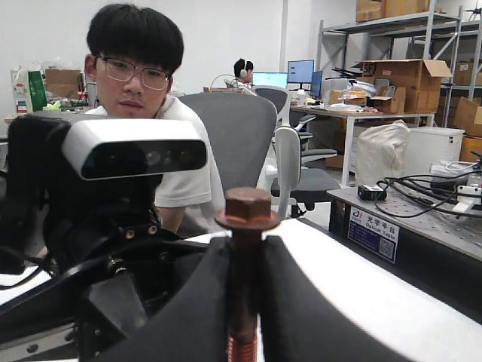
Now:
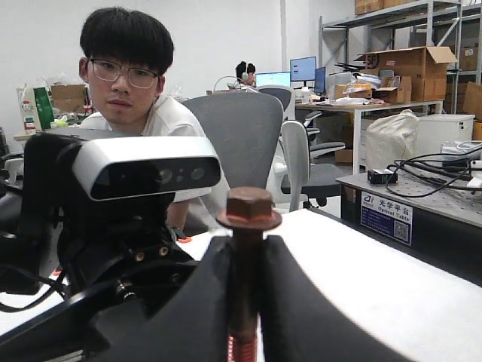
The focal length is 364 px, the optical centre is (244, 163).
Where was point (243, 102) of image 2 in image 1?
[239, 103]
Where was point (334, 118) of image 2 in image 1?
[327, 123]
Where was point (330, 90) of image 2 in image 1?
[326, 94]
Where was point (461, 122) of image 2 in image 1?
[451, 136]
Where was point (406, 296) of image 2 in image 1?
[387, 316]
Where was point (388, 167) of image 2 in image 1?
[378, 183]
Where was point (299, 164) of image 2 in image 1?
[290, 169]
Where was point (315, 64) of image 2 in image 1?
[313, 67]
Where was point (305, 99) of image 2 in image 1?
[300, 102]
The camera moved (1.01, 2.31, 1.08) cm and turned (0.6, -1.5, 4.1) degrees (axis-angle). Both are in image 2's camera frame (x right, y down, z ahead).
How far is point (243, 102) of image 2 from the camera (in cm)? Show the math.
In image 1: (239, 103)
Lens distortion: small
With the camera's turn undone = (239, 103) rotated by (-0.6, 1.5, -4.1) degrees = (244, 107)
Parallax in y = 107 - 102 = 5 px, too small to triangulate
Estimated depth ≈ 116.9 cm
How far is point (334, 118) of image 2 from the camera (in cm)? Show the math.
In image 1: (327, 123)
Lens distortion: small
With the camera's turn undone = (327, 123) rotated by (-0.6, 1.5, -4.1) degrees = (334, 120)
Parallax in y = 120 - 118 = 2 px, too small to triangulate
Estimated depth ≈ 366.8 cm
